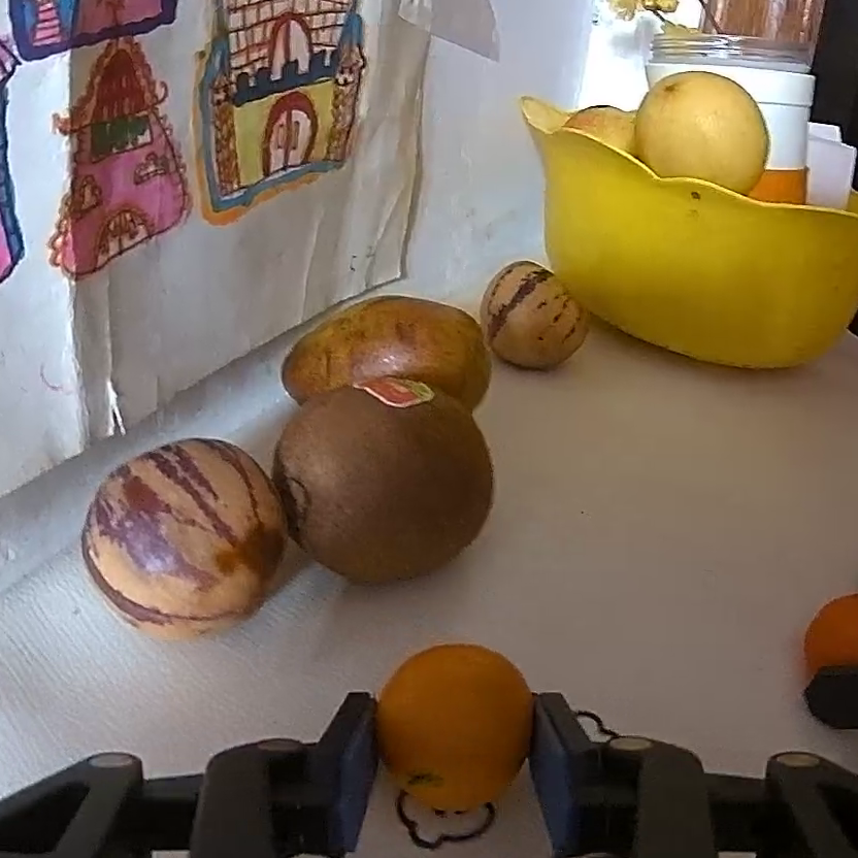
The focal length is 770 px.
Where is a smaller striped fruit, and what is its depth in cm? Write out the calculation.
Pixel: (534, 316)
Edges: (496, 275), (560, 364)
Size in the image = sqrt((560 - 496)**2 + (364 - 275)**2) = 110 px
Real size ~ 4.7 cm
Depth = focal length * real size / size in the image = 770 * 4.7 / 110 = 32.9 cm
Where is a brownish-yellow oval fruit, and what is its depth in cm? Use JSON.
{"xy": [387, 350], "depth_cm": 24.0}
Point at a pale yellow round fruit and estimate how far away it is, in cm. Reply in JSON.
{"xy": [701, 130], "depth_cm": 25.7}
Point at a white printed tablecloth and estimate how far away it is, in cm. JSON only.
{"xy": [704, 484], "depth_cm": 27.8}
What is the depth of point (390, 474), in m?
0.191
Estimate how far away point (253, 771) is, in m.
0.096
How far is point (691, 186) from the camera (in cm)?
27.2
